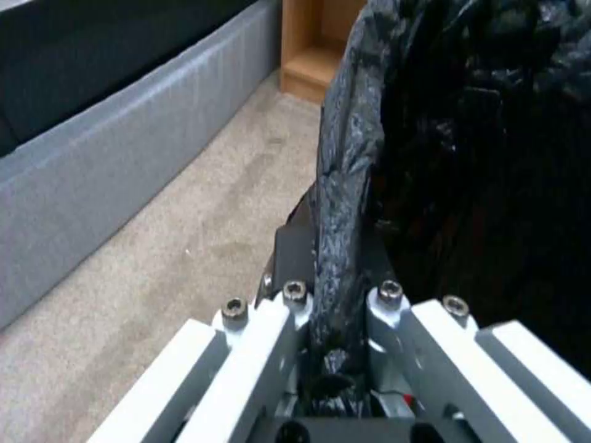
So how far away from us is the point at (266,31) in this picture? I need it in cm.
=> ~95.1 cm.
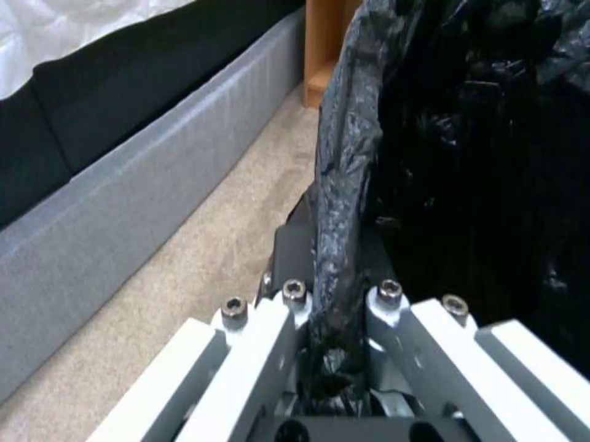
So how far away from us is the point at (149,79) in this picture? I need it in cm.
=> ~55.8 cm.
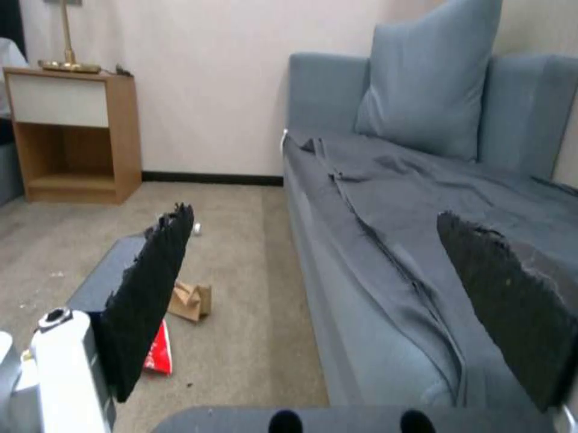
So how far away from us is the point at (389,145) in this picture? I need it in cm.
=> ~114.3 cm.
